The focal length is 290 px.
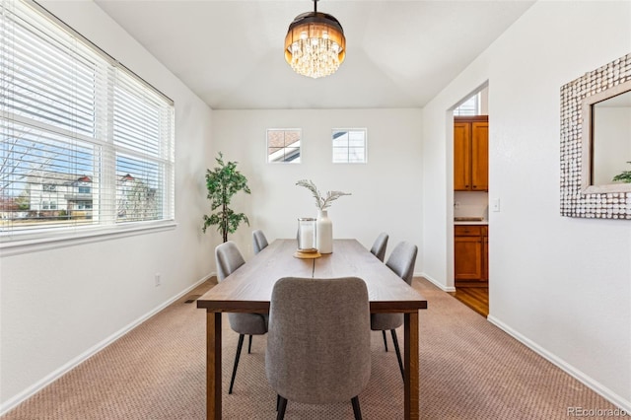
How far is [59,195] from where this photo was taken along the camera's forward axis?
1991 millimetres

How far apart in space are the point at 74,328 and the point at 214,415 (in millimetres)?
1381

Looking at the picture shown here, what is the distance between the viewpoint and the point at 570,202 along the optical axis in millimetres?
1938

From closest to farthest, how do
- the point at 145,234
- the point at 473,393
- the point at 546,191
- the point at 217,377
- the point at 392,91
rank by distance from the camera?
the point at 217,377 < the point at 473,393 < the point at 546,191 < the point at 145,234 < the point at 392,91

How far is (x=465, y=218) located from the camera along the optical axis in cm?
454

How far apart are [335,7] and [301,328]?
2877 millimetres

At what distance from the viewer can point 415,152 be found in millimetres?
4641

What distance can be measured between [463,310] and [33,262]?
3655 mm

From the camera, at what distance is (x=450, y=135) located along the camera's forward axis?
12.7 ft

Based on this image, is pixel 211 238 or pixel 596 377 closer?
pixel 596 377

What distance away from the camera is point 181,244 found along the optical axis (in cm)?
364

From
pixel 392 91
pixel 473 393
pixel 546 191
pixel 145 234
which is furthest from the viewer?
pixel 392 91

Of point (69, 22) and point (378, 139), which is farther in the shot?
point (378, 139)

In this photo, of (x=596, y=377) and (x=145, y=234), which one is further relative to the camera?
(x=145, y=234)

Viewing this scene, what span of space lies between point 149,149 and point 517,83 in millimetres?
3526

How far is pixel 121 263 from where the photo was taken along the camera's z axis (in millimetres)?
2535

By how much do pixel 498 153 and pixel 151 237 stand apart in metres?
3.50

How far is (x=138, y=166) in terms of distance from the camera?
9.48ft

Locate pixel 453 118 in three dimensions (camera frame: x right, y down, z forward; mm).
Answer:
(1818, -1205, 3875)

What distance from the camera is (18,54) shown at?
67.6 inches

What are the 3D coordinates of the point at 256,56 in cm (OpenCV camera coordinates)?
(-69, -180, 345)

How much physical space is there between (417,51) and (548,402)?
10.6ft

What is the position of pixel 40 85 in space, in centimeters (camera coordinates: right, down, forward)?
(-174, -79, 186)
